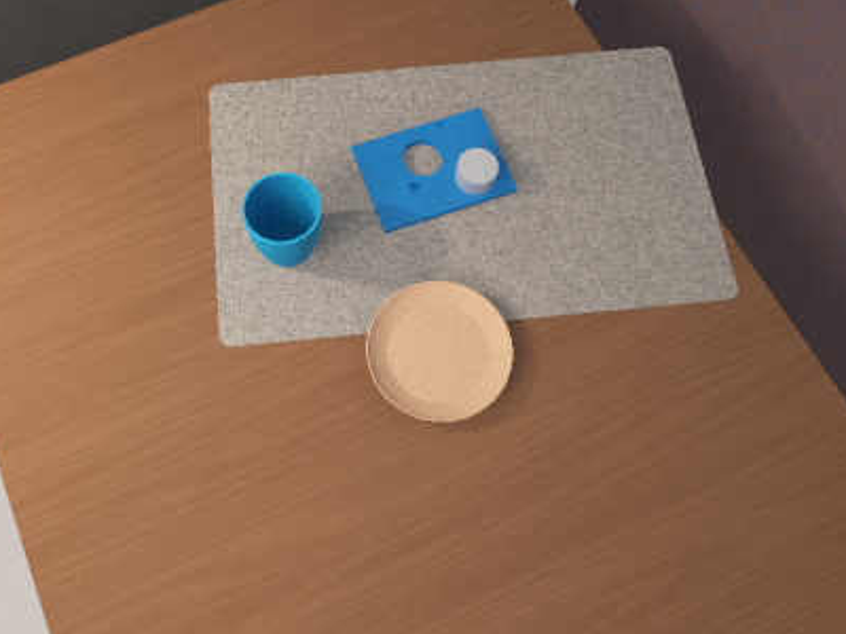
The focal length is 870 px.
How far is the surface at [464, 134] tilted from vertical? roughly 90°
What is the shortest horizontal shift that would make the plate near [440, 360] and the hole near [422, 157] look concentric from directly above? roughly 9.6 in
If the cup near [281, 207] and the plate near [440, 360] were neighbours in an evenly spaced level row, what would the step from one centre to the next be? roughly 8.6 in
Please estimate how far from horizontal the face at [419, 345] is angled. roughly 0°
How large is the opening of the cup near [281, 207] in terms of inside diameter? roughly 3.1 in
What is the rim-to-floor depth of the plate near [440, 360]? roughly 0.5 in
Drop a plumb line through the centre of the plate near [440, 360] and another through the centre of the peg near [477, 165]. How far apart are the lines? roughly 8.8 in
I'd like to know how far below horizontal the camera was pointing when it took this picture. roughly 71°
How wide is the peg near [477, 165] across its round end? roughly 1.9 in
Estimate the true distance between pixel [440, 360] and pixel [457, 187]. roughly 8.5 in
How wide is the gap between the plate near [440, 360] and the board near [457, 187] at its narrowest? roughly 3.1 in
